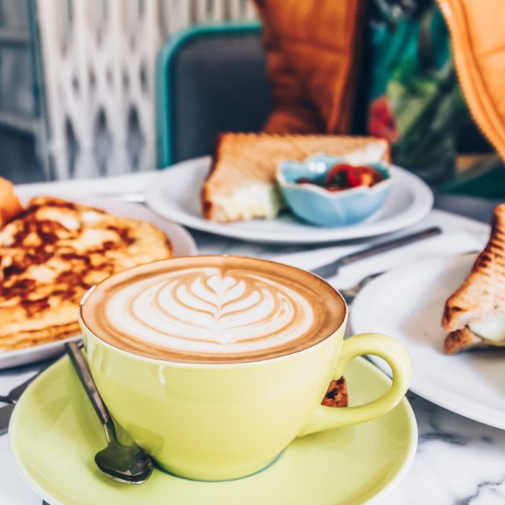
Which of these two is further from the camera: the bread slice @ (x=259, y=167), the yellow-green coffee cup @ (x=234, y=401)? The bread slice
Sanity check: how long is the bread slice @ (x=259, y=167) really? 6.3 inches
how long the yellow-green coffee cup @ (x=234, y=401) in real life 5.2 inches
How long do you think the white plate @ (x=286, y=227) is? 8.6 inches
